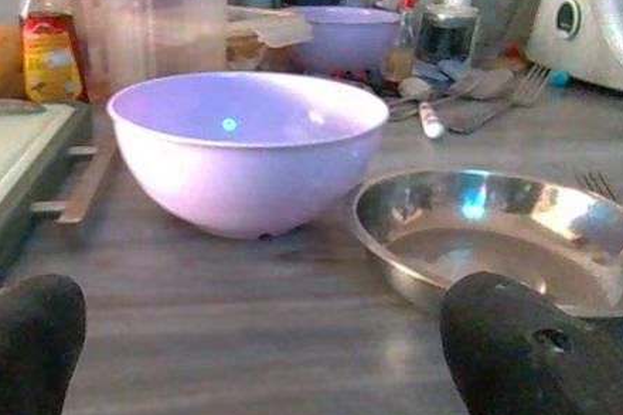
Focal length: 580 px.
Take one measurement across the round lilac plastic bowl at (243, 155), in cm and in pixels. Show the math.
Physical span: about 11.9 cm
Edge pixels: (122, 155), (371, 155)
Span in the image = 371 - 122 = 249 px
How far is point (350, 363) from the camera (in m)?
0.218
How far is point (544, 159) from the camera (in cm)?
42.6
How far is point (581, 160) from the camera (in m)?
0.423
